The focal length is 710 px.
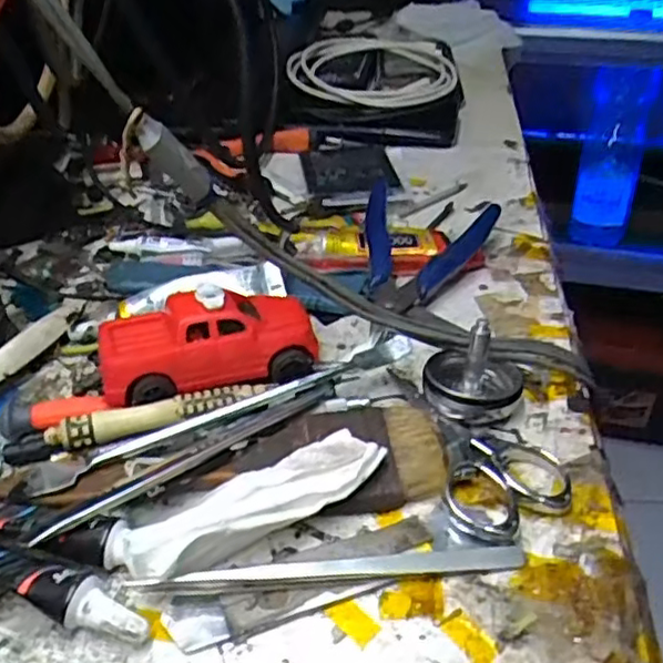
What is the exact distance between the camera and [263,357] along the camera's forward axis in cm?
31.1

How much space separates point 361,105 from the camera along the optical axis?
0.560 metres

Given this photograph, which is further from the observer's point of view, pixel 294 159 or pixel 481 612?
pixel 294 159

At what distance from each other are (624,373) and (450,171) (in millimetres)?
941

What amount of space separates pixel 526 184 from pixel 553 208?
27.31 inches

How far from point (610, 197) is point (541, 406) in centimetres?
84.3

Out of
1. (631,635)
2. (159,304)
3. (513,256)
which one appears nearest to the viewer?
(631,635)

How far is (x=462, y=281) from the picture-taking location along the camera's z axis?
381 millimetres

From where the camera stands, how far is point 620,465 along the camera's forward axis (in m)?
1.385

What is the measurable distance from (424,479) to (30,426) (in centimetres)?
16.6

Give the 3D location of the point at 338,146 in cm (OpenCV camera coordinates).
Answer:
(0.5, -13.9, 53.4)

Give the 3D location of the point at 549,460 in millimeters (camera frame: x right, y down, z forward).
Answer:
(85, 50, 277)

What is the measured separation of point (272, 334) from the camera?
0.311 metres

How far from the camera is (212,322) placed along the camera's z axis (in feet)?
0.989

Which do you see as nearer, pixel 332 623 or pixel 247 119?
pixel 332 623

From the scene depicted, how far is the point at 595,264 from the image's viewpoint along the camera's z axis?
1057 millimetres

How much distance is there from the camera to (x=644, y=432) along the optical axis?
138.5 centimetres

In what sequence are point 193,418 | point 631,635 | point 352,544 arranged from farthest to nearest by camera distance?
point 193,418
point 352,544
point 631,635

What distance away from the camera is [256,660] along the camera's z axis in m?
0.221

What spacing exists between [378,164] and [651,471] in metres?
1.103

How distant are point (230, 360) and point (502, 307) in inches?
5.78

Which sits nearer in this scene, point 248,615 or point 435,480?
point 248,615

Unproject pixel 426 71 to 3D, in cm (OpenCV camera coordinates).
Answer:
(8.4, -23.0, 62.6)
